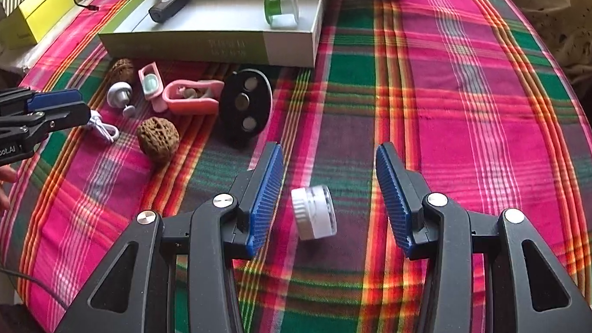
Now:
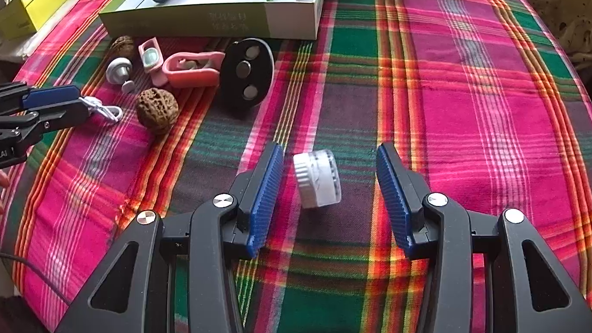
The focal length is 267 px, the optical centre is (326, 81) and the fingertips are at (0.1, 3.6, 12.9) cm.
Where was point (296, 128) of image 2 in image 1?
[294, 160]
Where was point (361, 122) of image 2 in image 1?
[358, 154]
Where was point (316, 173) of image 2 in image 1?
[312, 209]
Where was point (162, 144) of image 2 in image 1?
[164, 171]
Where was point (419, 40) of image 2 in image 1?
[417, 66]
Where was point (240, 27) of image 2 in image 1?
[238, 53]
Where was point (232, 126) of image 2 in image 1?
[231, 156]
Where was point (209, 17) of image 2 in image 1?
[208, 43]
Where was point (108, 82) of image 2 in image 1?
[109, 105]
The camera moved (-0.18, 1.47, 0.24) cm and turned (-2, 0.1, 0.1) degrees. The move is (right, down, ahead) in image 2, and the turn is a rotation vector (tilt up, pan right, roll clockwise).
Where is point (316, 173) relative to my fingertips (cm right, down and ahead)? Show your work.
Match in image 1: (312, 209)
Lens distortion: too large to triangulate
Estimated depth ~ 11.2 cm
Right of the camera ~ -0.5 cm
Down from the camera ~ 4.0 cm
From the fingertips = (right, down, depth) - fingertips = (-0.5, 4.0, 11.2) - (0.1, 3.6, 12.9) = (-0.6, 0.4, -1.7) cm
Between the fingers? yes
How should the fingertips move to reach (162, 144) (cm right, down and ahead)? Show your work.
Match in image 1: (164, 171)
Lens distortion: too large to triangulate
Estimated depth ~ 14.8 cm
Right of the camera ~ -10.8 cm
Down from the camera ~ 4.1 cm
From the fingertips = (right, down, depth) - fingertips = (-10.8, 4.1, 14.8) - (0.1, 3.6, 12.9) = (-10.9, 0.5, 1.9) cm
Between the fingers? no
